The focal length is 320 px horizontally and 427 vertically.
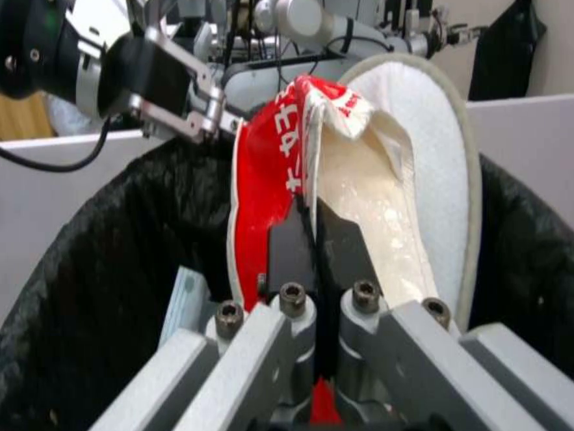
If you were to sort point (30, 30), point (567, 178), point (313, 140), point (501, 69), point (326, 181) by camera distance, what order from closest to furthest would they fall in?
point (313, 140)
point (326, 181)
point (30, 30)
point (567, 178)
point (501, 69)

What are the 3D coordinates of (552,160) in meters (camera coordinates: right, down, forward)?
(0.569, -0.088, 0.691)

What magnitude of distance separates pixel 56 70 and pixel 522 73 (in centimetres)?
149.7

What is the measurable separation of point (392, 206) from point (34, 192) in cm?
50.7

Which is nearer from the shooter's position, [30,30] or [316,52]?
[30,30]

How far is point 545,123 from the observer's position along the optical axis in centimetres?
65.4

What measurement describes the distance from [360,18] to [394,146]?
1011 mm

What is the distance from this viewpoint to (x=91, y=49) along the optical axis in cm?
19.3

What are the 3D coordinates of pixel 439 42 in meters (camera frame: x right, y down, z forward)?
(0.475, -0.405, 0.999)

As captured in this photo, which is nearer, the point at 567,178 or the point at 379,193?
the point at 379,193

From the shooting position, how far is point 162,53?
0.209m

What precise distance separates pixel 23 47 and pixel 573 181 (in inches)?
38.10

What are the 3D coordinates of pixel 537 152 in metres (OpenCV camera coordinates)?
(0.526, -0.100, 0.674)

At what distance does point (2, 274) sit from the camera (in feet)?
1.511

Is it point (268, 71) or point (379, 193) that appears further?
point (268, 71)

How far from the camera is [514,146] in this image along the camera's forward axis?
65.5 centimetres

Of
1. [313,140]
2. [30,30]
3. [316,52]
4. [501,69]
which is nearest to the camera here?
[313,140]

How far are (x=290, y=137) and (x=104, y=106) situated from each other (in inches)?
5.34

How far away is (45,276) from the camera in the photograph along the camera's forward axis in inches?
6.12

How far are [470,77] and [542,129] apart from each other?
38.79 inches

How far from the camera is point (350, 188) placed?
0.508 feet

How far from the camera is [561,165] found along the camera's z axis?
702mm

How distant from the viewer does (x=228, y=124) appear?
23.2 cm
